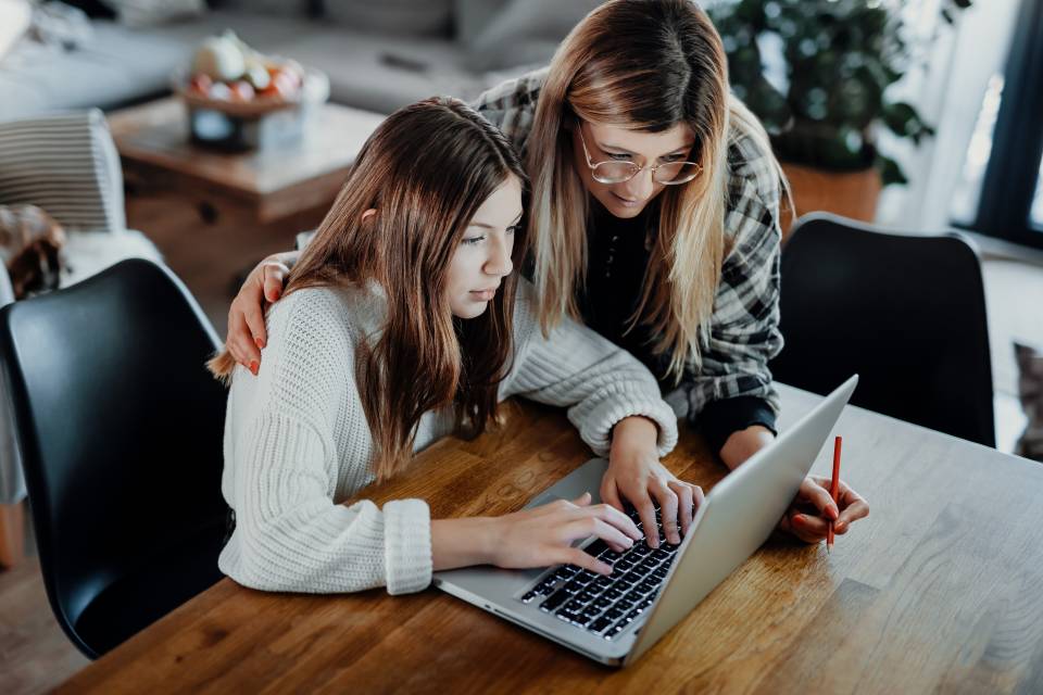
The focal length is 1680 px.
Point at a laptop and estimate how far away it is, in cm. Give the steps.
Pixel: (642, 567)
Edge pixels: (515, 622), (857, 381)
Size in pixels = √((857 − 515)² + (622 − 381)²) = 418 px
Real size ≈ 41.4 cm
Depth = focal length × real size / size in pixels = 1680 × 41.4 / 418 = 166.4 cm
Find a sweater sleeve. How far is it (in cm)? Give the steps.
Pixel: (308, 482)
Edge pixels: (284, 300), (340, 591)
Size in pixels = √((340 − 284)² + (591 − 300)²) = 296 px
Real size ≈ 30.1 cm
Depth = focal length × real size / size in pixels = 1680 × 30.1 / 296 = 170.8 cm
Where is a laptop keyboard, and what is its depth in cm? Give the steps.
Pixel: (607, 591)
Edge pixels: (545, 611), (678, 546)
Size in pixels = √((678 − 545)² + (611 − 546)²) = 148 px
Real size ≈ 14.9 cm
Depth = focal length × real size / size in pixels = 1680 × 14.9 / 148 = 169.1 cm
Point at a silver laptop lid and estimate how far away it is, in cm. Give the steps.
Pixel: (740, 516)
Edge pixels: (625, 661), (855, 375)
Size in pixels = √((855 − 625)² + (661 − 375)²) = 367 px
Real size ≈ 35.6 cm
Depth = focal length × real size / size in pixels = 1680 × 35.6 / 367 = 163.0 cm
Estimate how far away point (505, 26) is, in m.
4.553
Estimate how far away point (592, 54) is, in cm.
189.9
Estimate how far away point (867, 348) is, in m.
2.359
